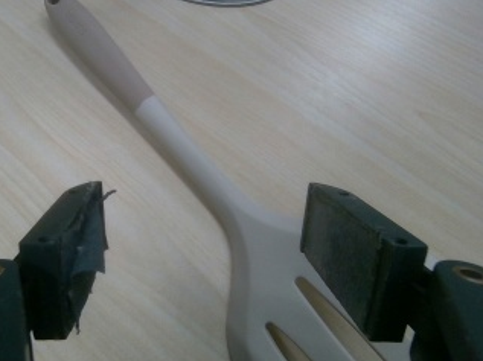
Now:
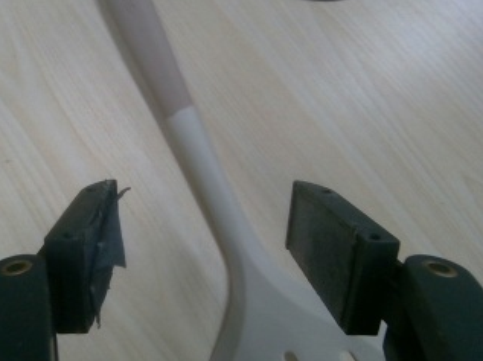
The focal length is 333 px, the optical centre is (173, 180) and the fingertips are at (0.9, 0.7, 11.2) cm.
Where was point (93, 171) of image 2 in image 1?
[78, 170]
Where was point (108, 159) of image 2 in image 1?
[89, 157]
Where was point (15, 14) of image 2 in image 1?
out of view
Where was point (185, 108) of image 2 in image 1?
[148, 98]
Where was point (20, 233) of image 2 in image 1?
[15, 236]
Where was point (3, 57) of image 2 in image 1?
out of view
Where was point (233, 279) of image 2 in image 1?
[235, 255]
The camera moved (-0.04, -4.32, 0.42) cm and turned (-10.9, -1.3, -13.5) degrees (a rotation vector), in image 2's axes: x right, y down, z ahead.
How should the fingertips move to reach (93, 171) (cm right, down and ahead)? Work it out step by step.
Match in image 1: (78, 170)
Lens distortion: small
Corrected for the turn = (78, 170) rotated by (10.9, 1.3, 13.5) degrees = (96, 84)
Disparity in y = 84 - 171 = -87 px
Pixels from centre = 84 - 180 = -96 px
Depth = (focal length * move down - pixels from centre * move ahead) / disparity = (333 * (-4.32) - (-96) * 0.42) / (-87) = (-1438.56 - (-40.32)) / (-87) = -1398.24 / (-87) = 16.1 cm
Right of the camera = (x - centre x) * depth / focal length = (93 - 173) * 16.1 / 333 = -3.9 cm
Down from the camera = (y - centre y) * depth / focal length = (171 - 180) * 16.1 / 333 = -0.4 cm
From the fingertips = (right, down, depth) - fingertips = (-3.9, -0.4, 16.1) - (0.9, 0.7, 11.2) = (-4.8, -1.1, 4.9) cm
Would the fingertips close on that exact spot? no
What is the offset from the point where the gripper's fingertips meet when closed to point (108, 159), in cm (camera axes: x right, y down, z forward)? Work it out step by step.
Match in image 1: (89, 157)
Lens distortion: small
Corrected for the turn = (89, 157) rotated by (10.9, 1.3, 13.5) degrees = (109, 74)
Disparity in y = 74 - 159 = -85 px
Pixels from centre = 74 - 180 = -106 px
Depth = (focal length * move down - pixels from centre * move ahead) / disparity = (333 * (-4.32) - (-106) * 0.42) / (-85) = (-1438.56 - (-44.52)) / (-85) = -1394.04 / (-85) = 16.4 cm
Right of the camera = (x - centre x) * depth / focal length = (108 - 173) * 16.4 / 333 = -3.2 cm
Down from the camera = (y - centre y) * depth / focal length = (159 - 180) * 16.4 / 333 = -1.0 cm
From the fingertips = (right, down, depth) - fingertips = (-3.2, -1.0, 16.4) - (0.9, 0.7, 11.2) = (-4.1, -1.7, 5.2) cm
Would the fingertips close on that exact spot? no
